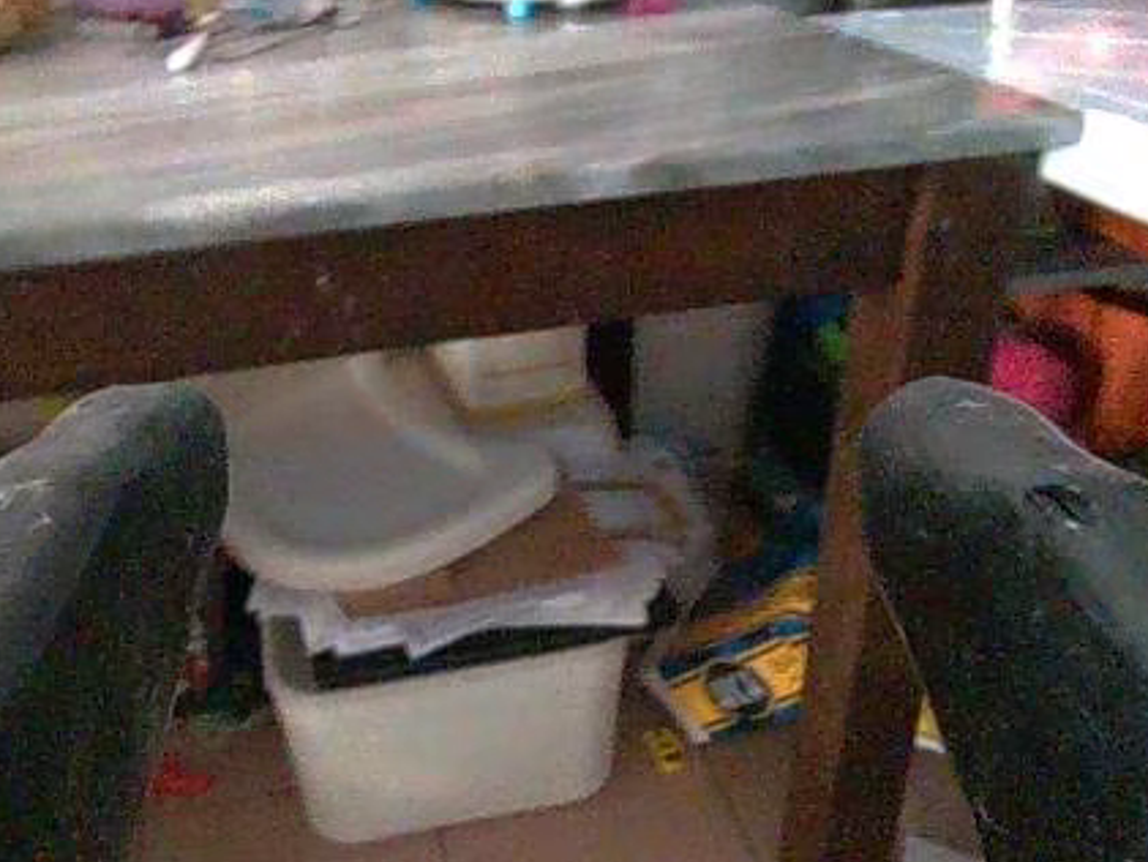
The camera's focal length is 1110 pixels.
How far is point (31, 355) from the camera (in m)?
0.49
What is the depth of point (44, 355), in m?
0.49
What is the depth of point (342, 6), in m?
0.87
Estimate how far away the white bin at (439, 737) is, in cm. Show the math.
Real span ≈ 29.1 cm
Edges: (284, 729), (611, 747)
Span in the image = √((611 − 284)² + (747 − 729)²) = 327 px
Depth = focal length × real span / span in the image = 1110 × 29.1 / 327 = 98.8 cm
